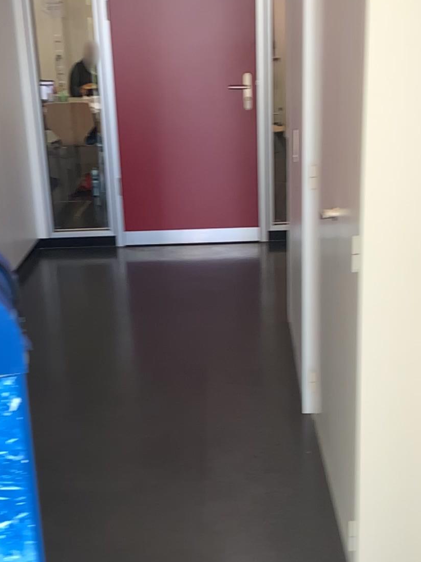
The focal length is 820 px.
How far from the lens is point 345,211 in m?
2.09

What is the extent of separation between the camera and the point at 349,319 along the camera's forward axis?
6.77 feet

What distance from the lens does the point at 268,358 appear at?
3752 millimetres

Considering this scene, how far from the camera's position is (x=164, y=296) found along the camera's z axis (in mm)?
4543

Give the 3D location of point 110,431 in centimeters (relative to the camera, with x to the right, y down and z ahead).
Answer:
(-39, 58, 315)

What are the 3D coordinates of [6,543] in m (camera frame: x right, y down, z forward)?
(-0.44, 0.56, 1.76)

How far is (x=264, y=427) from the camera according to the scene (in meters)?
3.15

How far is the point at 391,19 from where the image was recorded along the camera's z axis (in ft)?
5.93

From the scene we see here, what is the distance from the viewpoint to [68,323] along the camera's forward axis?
13.7 feet

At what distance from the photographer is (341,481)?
7.74 ft

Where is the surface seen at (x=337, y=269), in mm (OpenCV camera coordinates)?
(353, -32, 2295)

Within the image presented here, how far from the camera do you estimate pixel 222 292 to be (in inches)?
180
